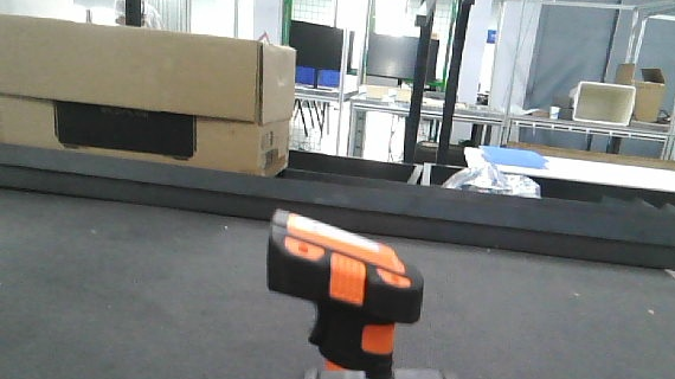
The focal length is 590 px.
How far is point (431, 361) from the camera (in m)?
0.596
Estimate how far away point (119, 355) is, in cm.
55.0
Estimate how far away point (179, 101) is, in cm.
100.8
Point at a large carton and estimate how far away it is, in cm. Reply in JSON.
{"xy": [182, 98], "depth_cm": 100.6}
